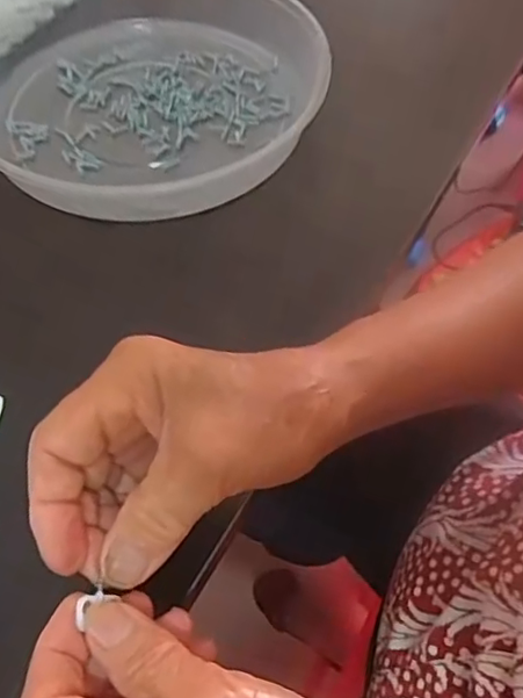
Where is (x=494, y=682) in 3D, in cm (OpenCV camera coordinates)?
(10.0, 14.3, 27.1)

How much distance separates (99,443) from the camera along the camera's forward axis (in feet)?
0.76

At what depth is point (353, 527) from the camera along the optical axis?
618 mm

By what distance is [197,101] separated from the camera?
47.6cm

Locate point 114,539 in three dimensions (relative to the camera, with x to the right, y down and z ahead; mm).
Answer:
(-51, 66, 227)

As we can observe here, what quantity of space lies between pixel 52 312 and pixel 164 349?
0.30 metres

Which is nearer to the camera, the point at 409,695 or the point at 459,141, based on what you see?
the point at 409,695

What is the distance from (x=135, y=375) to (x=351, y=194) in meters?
0.81

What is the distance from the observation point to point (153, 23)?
20.88 inches

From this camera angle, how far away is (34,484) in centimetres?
22.5

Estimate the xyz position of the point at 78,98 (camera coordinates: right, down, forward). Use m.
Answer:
(-0.126, -0.170, 0.487)

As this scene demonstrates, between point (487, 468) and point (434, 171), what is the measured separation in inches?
25.78

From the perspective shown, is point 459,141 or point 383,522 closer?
point 383,522

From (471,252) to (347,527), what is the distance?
39.4 cm

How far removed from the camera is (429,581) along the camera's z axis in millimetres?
350

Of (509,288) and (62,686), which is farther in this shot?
(509,288)

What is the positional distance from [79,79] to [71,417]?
0.35m

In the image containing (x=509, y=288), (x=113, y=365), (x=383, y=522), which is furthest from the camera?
(x=383, y=522)

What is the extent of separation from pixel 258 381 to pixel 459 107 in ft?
2.49

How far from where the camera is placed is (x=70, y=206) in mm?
412

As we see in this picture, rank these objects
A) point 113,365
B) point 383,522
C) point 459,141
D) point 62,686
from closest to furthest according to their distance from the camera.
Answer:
point 62,686 < point 113,365 < point 383,522 < point 459,141

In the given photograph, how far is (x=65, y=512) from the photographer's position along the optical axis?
229 mm

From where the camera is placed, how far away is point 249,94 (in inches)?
18.92
